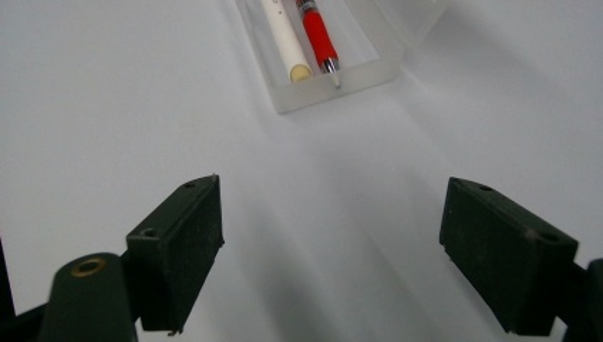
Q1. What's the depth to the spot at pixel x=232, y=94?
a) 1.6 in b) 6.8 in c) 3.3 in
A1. b

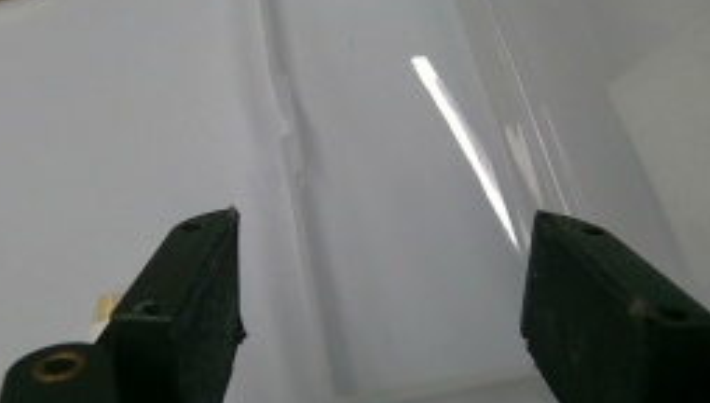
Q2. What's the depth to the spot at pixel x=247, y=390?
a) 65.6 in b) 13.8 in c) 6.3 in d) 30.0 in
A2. c

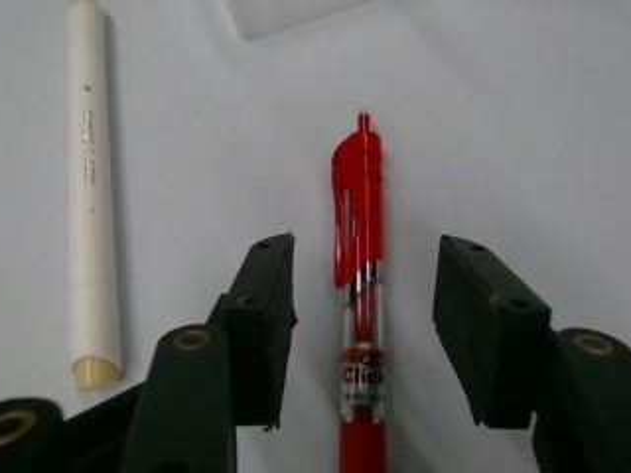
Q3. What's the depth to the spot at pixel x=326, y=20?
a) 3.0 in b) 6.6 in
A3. b

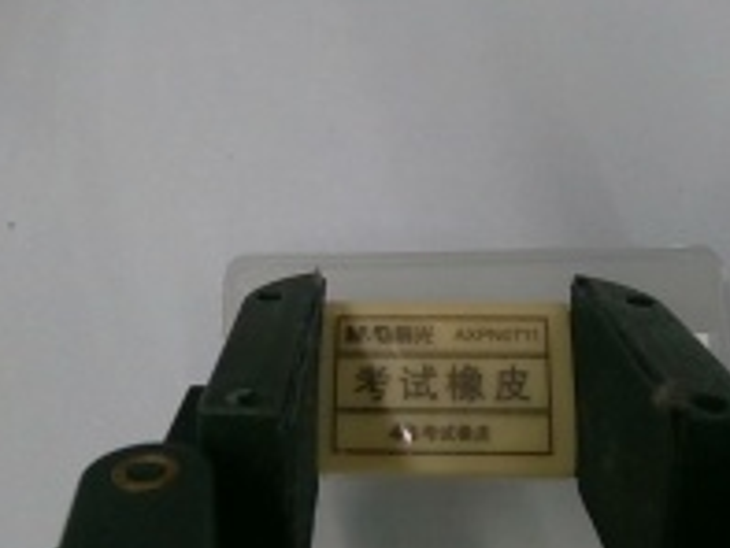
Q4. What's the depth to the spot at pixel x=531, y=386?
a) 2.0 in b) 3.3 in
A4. b

